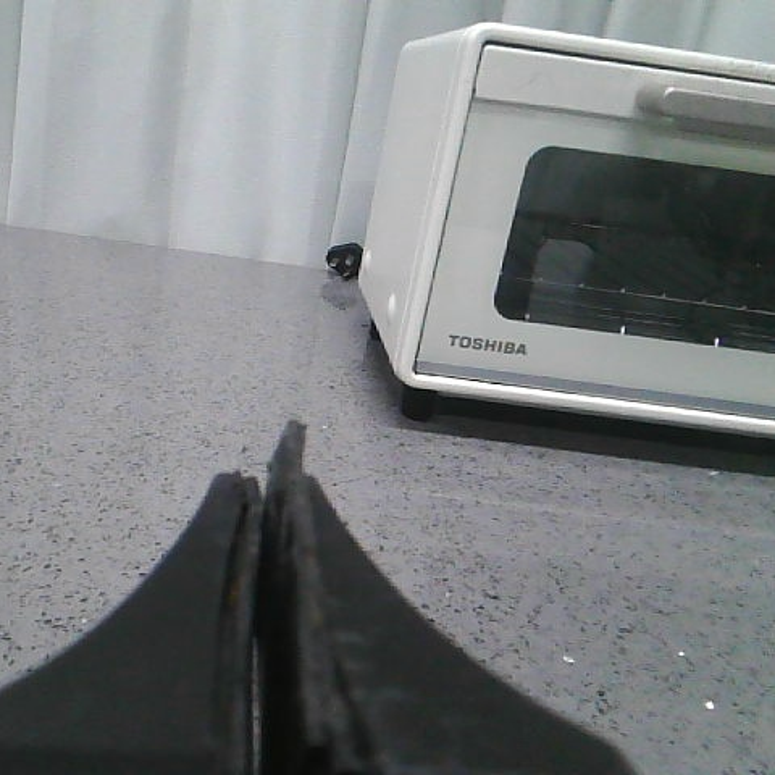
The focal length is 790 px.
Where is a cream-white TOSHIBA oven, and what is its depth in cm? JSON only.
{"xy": [649, 222], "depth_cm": 38.9}
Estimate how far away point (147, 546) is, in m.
0.293
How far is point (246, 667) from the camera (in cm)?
8.3
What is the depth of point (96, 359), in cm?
46.8
